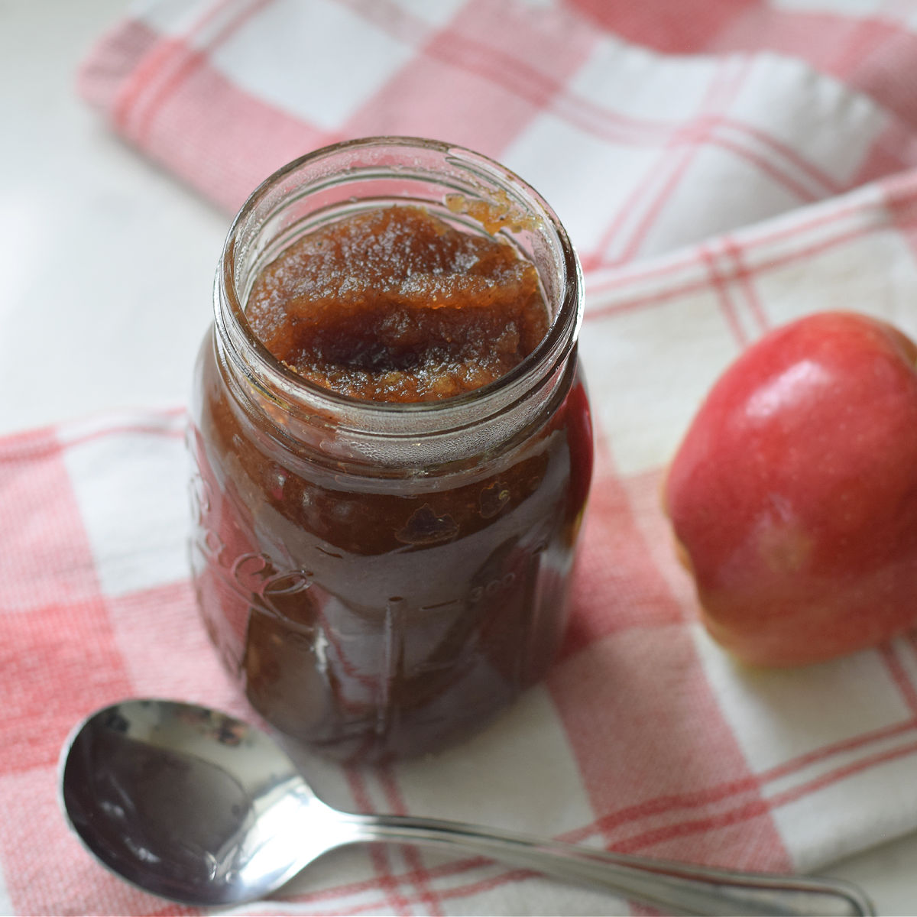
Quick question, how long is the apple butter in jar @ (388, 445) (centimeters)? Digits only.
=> 12.6
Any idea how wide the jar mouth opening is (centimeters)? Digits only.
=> 7.0
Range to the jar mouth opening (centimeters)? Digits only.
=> 33.2
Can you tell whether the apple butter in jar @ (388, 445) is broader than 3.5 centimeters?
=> yes
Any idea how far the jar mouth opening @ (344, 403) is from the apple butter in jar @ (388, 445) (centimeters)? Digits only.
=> 1.4
